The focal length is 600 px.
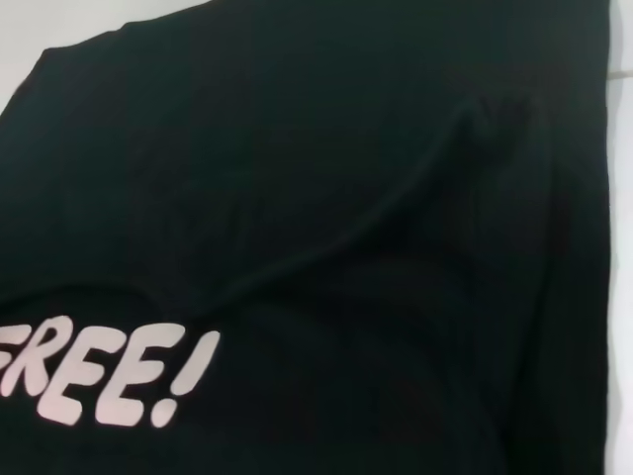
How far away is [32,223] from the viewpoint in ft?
1.437

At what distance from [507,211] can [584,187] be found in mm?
33

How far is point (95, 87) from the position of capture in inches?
20.87

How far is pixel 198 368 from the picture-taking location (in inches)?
11.61

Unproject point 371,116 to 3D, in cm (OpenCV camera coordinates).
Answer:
(2.9, -7.3, 35.6)

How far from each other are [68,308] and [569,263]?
11.10 inches

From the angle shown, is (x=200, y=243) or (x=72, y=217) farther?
(x=72, y=217)

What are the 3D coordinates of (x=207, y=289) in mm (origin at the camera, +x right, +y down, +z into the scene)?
(-62, 27, 325)

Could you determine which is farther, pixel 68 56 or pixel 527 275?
pixel 68 56

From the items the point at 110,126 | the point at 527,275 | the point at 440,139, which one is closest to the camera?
the point at 527,275

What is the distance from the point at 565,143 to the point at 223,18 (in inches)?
13.14

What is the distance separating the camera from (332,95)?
383 mm

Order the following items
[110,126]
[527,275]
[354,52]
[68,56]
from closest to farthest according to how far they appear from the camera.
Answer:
1. [527,275]
2. [354,52]
3. [110,126]
4. [68,56]

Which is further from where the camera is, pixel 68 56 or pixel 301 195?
pixel 68 56

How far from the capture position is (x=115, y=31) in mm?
592

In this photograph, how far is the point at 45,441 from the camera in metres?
0.307

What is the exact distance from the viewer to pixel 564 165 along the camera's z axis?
278 mm

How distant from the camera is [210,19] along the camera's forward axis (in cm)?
52.1

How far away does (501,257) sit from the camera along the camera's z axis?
26.3 centimetres

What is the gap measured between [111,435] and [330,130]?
20.6cm

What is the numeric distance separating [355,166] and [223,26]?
0.239 m

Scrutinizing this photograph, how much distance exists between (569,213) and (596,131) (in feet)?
0.155

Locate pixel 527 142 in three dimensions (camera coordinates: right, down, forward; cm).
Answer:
(10.0, -4.7, 29.3)
